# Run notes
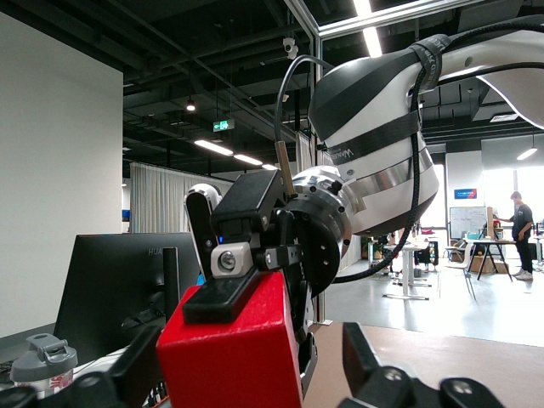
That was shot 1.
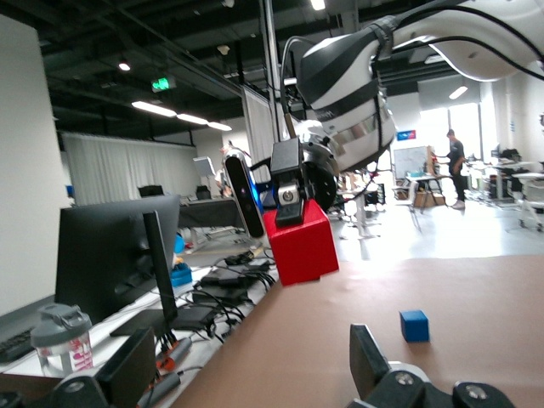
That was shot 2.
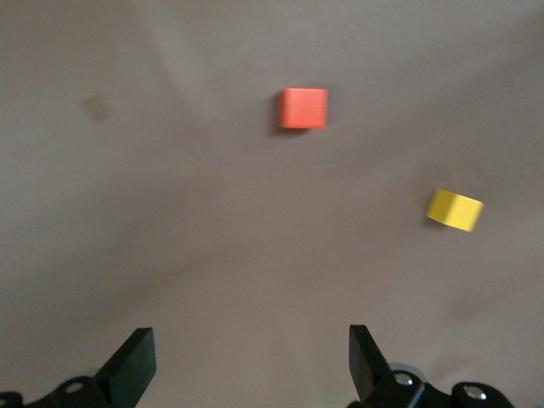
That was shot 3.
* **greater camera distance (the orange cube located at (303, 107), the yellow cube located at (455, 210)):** the yellow cube
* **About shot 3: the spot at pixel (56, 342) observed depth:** 47.3 cm
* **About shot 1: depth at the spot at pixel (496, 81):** 31.5 cm
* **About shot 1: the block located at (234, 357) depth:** 11.6 cm
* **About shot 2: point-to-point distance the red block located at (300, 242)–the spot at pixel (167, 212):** 94.6 cm
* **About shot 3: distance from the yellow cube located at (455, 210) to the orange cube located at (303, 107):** 28.2 cm
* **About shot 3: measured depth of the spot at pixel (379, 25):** 45.2 cm
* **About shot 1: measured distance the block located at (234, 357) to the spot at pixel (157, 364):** 4.7 cm
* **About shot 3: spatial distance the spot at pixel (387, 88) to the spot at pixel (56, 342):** 60.5 cm
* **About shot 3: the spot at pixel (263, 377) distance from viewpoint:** 56.1 cm
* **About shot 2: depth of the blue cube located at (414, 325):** 70.2 cm
